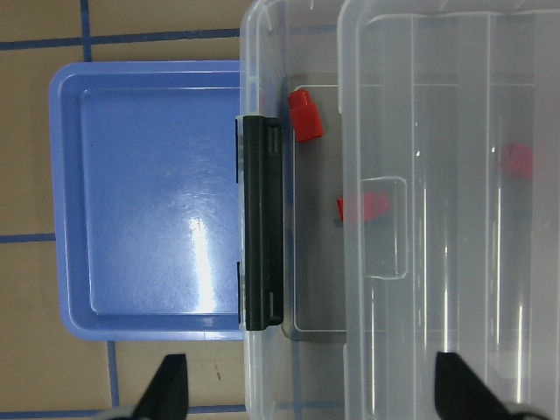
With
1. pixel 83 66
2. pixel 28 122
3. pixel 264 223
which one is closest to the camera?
pixel 264 223

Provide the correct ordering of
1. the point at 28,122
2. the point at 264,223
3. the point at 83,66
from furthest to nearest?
1. the point at 28,122
2. the point at 83,66
3. the point at 264,223

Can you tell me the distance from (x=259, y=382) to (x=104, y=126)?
0.354 m

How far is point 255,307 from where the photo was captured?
1.114 ft

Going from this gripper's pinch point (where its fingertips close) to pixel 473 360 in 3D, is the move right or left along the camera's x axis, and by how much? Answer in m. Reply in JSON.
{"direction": "right", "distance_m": 0.148}

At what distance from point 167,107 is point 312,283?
0.282 metres

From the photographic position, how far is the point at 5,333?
0.524m

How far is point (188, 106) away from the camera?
49.5 cm

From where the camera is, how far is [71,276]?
1.610 ft

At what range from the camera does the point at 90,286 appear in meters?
0.514

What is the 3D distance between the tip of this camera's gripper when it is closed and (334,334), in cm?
37.1

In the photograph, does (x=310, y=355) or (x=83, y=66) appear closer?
(x=83, y=66)

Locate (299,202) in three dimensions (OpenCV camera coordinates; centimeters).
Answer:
(2.0, -0.9, 50.0)

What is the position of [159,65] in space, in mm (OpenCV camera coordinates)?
(-143, -167, 467)

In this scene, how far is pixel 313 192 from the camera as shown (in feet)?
1.637

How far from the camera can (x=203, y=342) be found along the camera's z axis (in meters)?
0.519

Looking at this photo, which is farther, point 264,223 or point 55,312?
point 55,312

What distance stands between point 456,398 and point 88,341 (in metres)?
0.512

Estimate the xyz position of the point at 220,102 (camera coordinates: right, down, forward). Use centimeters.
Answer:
(-7.8, -13.0, 49.4)

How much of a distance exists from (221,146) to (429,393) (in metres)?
0.345

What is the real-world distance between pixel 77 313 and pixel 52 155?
0.637ft

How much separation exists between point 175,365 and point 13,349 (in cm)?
52.2

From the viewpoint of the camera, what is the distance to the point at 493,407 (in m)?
0.110

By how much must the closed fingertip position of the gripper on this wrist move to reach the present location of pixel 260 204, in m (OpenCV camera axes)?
(-0.031, -0.063, 0.173)

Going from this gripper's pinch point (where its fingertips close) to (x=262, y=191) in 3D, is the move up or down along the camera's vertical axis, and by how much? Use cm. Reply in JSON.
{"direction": "up", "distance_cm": 7.4}

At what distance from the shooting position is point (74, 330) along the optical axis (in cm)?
49.1

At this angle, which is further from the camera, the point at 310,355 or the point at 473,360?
the point at 310,355
